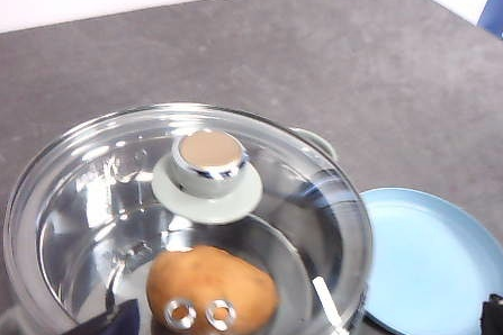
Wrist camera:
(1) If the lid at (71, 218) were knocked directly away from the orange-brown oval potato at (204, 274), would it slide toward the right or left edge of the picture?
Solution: Left
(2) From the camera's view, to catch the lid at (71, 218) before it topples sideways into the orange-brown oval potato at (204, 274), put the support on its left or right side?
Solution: Right
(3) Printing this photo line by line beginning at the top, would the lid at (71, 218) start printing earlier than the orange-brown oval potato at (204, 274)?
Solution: Yes
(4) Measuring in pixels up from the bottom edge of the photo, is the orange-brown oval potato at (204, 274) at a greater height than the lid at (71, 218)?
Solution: No
